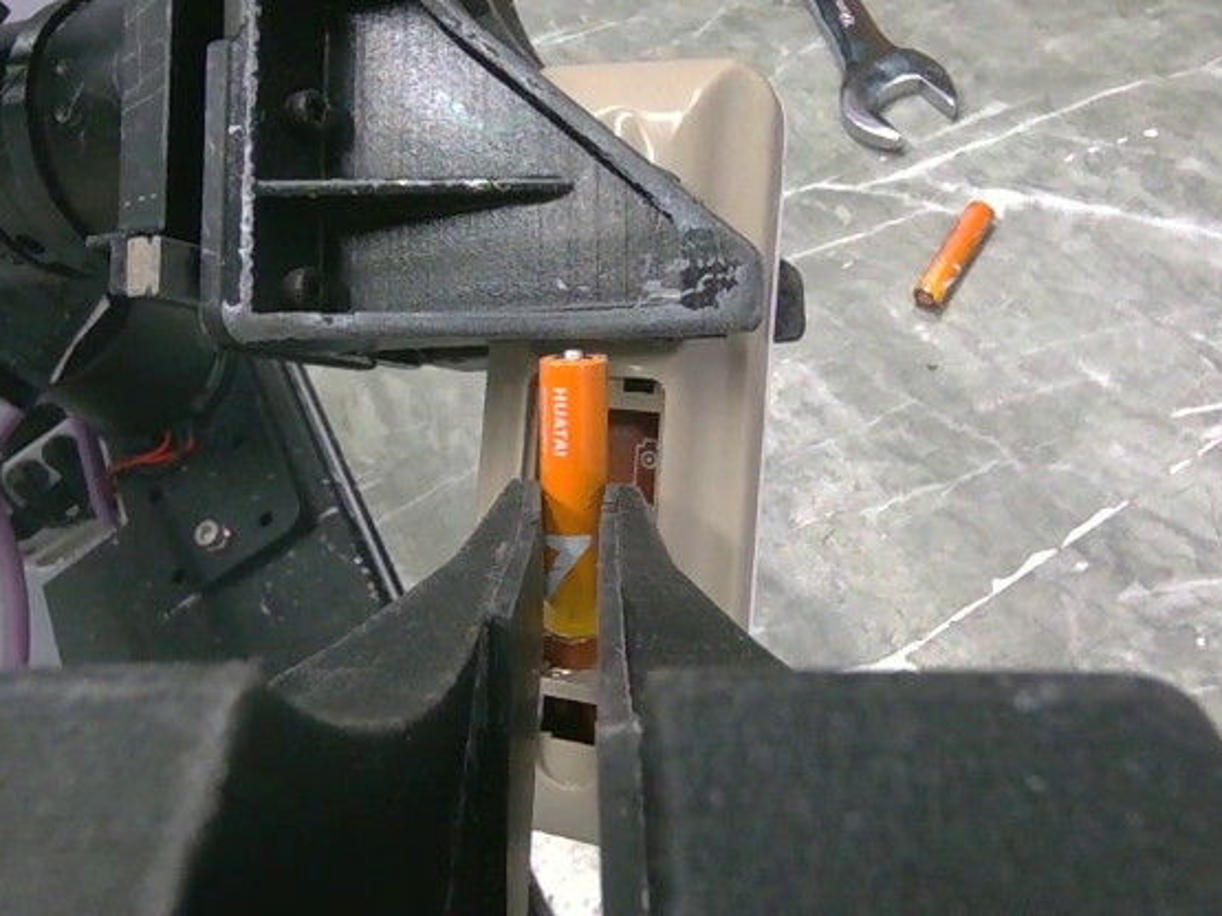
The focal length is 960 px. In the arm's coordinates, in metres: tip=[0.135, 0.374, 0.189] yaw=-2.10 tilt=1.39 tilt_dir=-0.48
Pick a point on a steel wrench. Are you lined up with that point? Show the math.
Steel wrench: at (888, 73)
Going straight down, the gripper lands at: (574, 503)
Offset right in the picture ≈ 0.074 m
Offset up in the picture ≈ 0.242 m
Picture right, in the arm's axes = (cos(yaw), sin(yaw)) = (cos(-2.10), sin(-2.10)) = (-0.505, -0.863)
Picture up, in the arm's axes = (-sin(yaw), cos(yaw)) = (0.863, -0.505)
Move = offset right · picture right + offset up · picture up = 0.074 · (-0.505, -0.863) + 0.242 · (0.863, -0.505) = (0.171, -0.186) m
New position = tip + move = (0.135, 0.374) + (0.171, -0.186) = (0.306, 0.188) m
Length of the move = √(0.171² + (-0.186)²) = 0.253 m
Lined up (within 0.02 m)? 0.253 ≥ 0.02, so no
